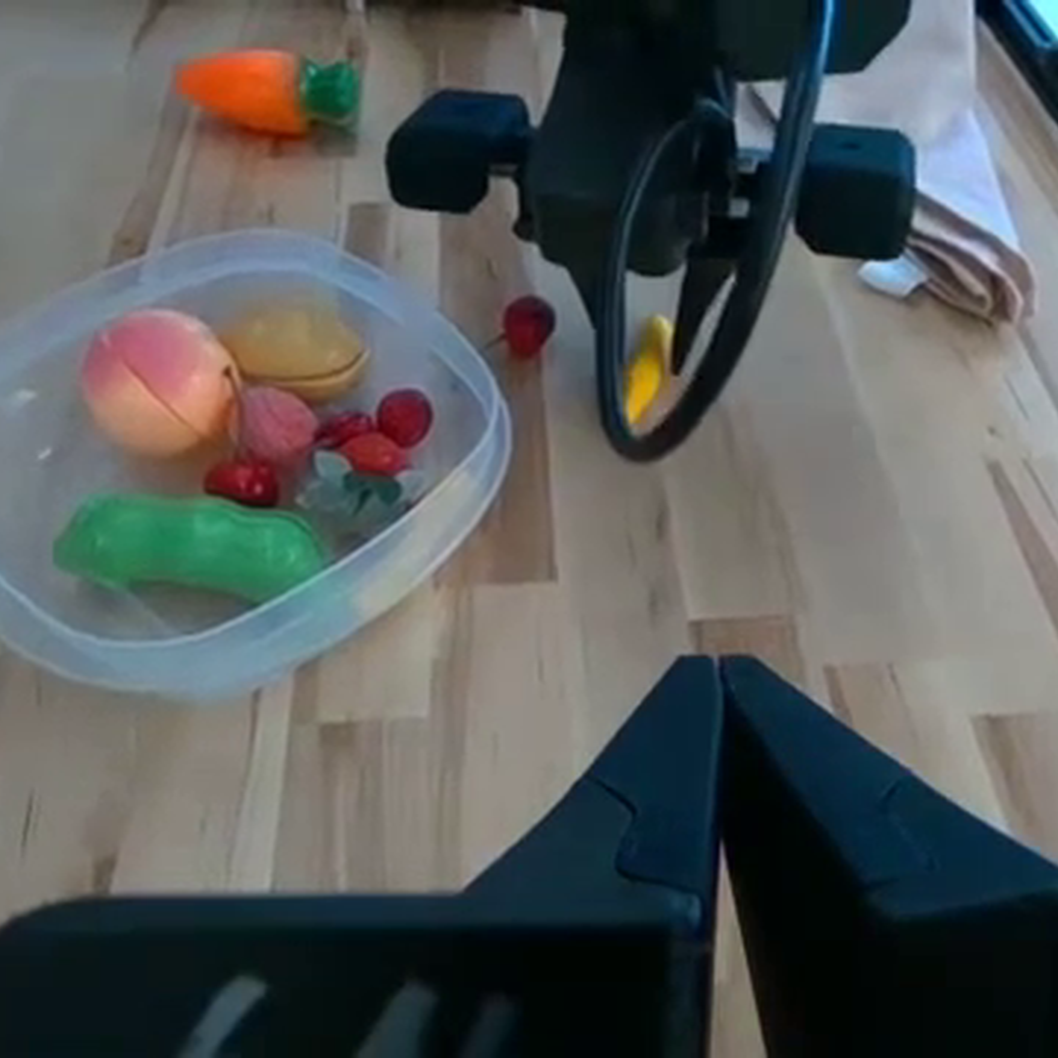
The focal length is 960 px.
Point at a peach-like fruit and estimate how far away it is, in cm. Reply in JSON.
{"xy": [154, 377], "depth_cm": 31.5}
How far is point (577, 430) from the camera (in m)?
0.380
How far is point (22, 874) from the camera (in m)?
0.264
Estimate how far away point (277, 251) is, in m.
0.372
